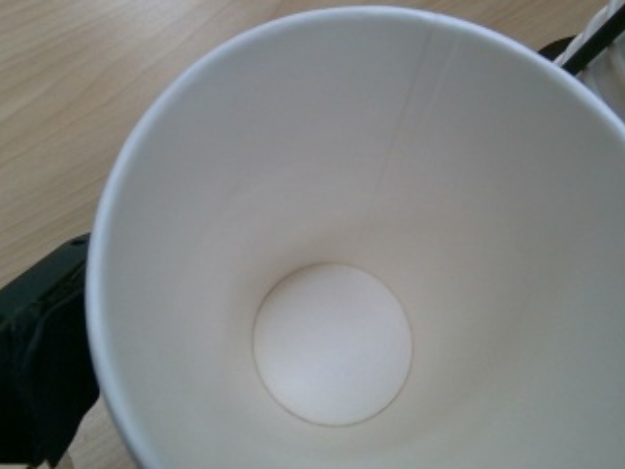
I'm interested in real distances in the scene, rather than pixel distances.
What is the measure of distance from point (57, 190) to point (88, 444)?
100 mm

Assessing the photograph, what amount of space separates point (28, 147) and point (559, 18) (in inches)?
11.11

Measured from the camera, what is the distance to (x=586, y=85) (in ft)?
0.559

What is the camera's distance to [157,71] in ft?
0.656

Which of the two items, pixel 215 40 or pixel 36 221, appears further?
pixel 215 40

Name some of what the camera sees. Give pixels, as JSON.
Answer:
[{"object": "cup", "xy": [393, 255]}]

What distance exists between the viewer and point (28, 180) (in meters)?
0.174

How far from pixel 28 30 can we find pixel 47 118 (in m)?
0.054

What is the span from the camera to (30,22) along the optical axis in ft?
0.666

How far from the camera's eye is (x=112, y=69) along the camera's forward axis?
198 mm

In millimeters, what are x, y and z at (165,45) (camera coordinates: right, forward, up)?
(-73, 206, 93)

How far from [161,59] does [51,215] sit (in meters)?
0.091

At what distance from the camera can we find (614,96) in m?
0.161

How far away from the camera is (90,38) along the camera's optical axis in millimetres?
203

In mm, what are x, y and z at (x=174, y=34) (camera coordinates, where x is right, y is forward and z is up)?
(-69, 209, 100)

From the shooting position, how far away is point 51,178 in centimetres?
17.5

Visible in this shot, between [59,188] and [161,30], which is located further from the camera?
[161,30]
